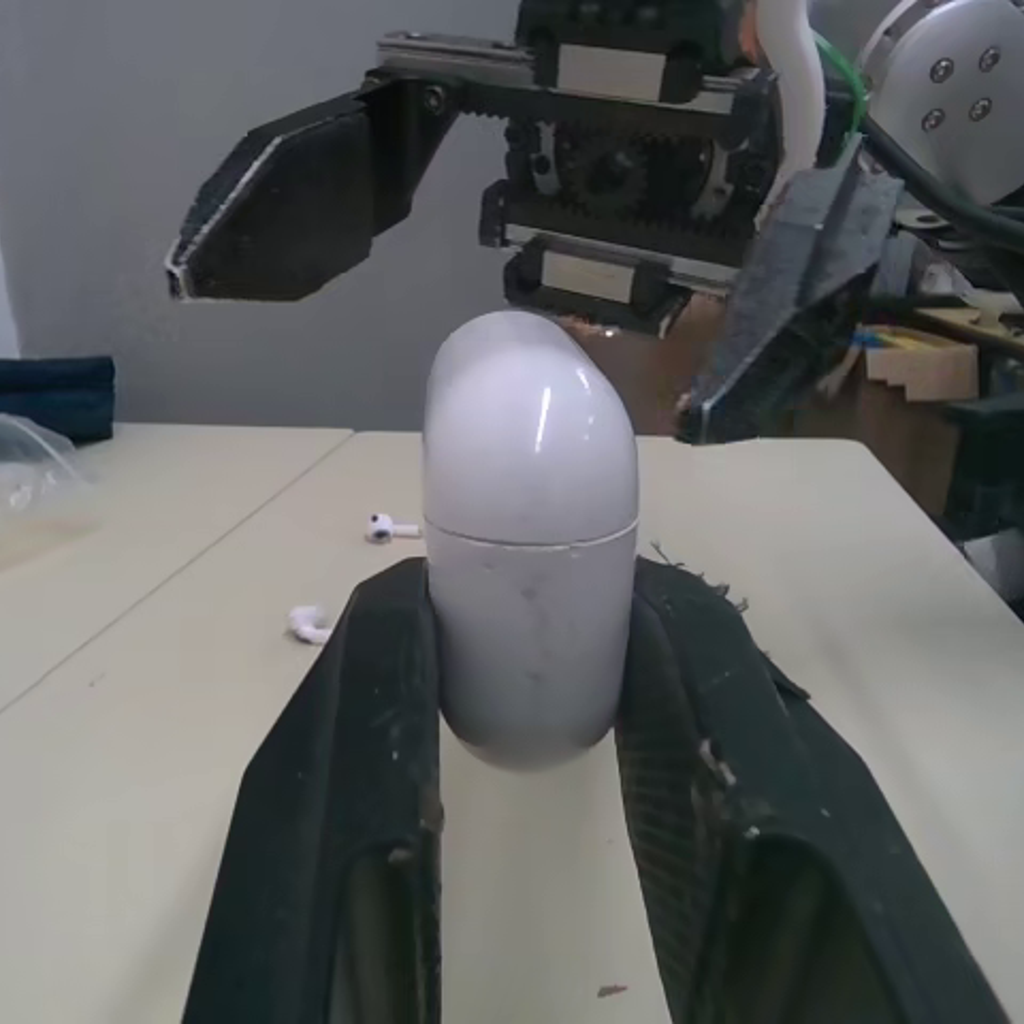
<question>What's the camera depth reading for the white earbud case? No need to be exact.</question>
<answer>3 in.</answer>
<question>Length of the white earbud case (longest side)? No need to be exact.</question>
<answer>2 in.</answer>
